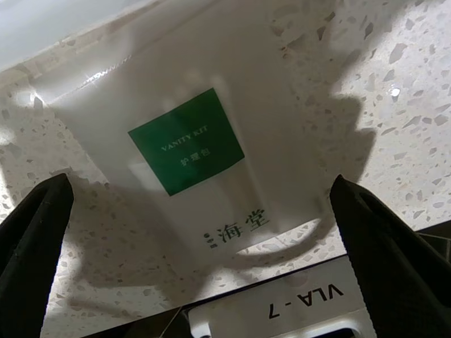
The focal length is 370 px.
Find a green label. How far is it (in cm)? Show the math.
Position in the image: (185, 141)
Edges: (149, 165), (229, 123)
Span in pixels = √((229 − 149)² + (165 − 123)²) = 90 px
Actual span ≈ 3.0 cm
Distance from the camera = focal length × actual span / span in pixels = 370 × 3.0 / 90 = 12.3 cm
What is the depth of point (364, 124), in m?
0.126
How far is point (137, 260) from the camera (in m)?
0.159
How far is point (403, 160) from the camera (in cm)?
13.8
